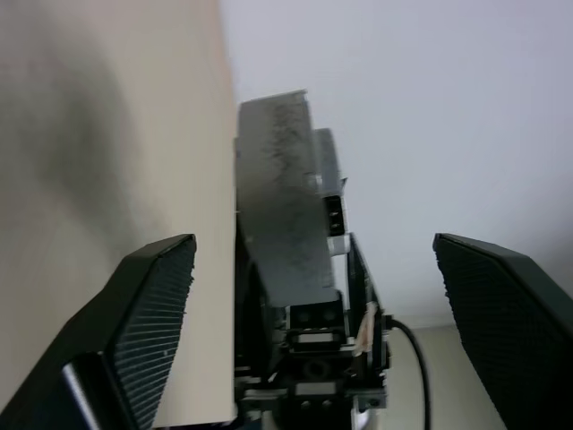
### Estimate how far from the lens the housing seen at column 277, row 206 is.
The distance from the camera to the housing seen at column 277, row 206 comes out to 101 mm.

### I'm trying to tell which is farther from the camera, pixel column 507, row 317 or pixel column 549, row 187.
Out of pixel column 507, row 317 and pixel column 549, row 187, the one further from the camera is pixel column 549, row 187.

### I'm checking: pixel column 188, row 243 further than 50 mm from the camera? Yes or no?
yes

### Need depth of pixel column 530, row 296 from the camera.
The z-distance from the camera to pixel column 530, row 296 is 64 mm.

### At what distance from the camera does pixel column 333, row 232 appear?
The distance between the lens and pixel column 333, row 232 is 105 mm.

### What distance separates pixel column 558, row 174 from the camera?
Seen from the camera, pixel column 558, row 174 lies at a depth of 839 mm.

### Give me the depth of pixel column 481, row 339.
From the lens, pixel column 481, row 339 is about 80 mm away.

